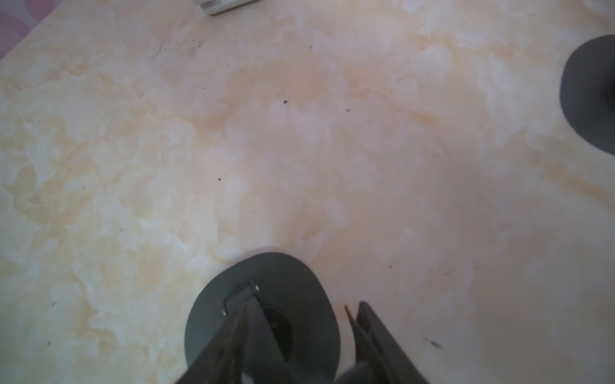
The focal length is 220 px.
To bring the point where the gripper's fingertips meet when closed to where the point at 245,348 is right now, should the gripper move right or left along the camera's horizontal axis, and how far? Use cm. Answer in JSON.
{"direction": "left", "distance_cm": 2.1}

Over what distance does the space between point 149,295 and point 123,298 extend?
0.065 feet

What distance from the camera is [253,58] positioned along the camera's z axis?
0.18 m

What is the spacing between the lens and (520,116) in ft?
0.45

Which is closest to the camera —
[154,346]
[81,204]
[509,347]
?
[509,347]

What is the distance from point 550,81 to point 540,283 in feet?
0.40

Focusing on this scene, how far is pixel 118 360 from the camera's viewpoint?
0.453 feet

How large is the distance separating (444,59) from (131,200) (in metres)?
0.25

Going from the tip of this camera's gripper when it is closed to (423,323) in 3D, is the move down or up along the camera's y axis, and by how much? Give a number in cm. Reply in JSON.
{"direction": "down", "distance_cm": 1.8}

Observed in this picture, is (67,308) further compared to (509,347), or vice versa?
(67,308)

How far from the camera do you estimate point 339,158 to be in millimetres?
148

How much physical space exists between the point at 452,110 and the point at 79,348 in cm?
29.1

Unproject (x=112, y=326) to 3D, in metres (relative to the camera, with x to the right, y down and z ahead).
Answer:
(-0.125, 0.085, 0.143)

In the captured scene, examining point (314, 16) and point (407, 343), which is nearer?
point (407, 343)

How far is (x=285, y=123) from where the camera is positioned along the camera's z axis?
15.9 centimetres

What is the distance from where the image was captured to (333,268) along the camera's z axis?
133mm

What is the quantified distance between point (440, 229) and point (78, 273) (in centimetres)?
24.9

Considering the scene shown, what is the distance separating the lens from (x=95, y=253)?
0.513ft

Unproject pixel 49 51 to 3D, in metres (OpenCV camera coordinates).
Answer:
(-0.245, -0.129, 0.210)

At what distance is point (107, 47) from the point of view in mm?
200

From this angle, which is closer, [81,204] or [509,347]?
[509,347]

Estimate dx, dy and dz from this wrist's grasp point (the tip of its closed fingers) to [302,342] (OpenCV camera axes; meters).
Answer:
(0.002, 0.026, 0.022)

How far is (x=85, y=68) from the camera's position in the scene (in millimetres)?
198

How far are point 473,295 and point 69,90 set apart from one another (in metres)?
0.34

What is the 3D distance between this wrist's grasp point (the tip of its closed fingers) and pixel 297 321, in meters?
0.03

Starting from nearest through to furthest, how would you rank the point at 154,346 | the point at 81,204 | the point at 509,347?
the point at 509,347
the point at 154,346
the point at 81,204

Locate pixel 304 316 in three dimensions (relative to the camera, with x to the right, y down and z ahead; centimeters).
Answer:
(0.3, 6.5, 12.0)
